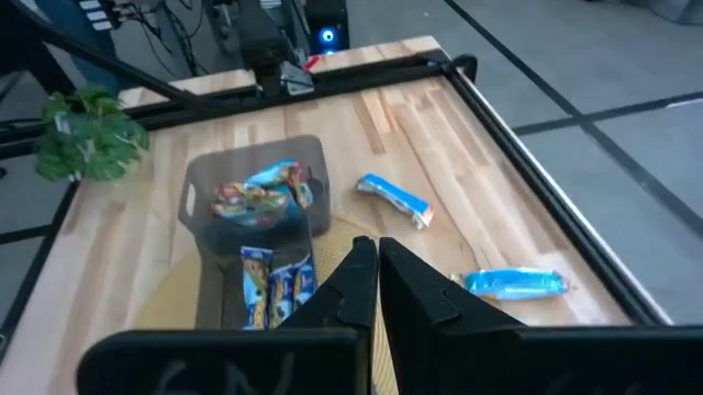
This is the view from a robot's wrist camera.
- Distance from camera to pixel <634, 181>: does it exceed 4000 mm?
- No
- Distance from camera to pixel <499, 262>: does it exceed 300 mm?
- Yes
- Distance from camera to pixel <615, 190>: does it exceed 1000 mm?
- Yes
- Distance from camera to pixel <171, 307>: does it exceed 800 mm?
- No
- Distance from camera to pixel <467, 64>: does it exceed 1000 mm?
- No
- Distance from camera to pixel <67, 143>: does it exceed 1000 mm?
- No
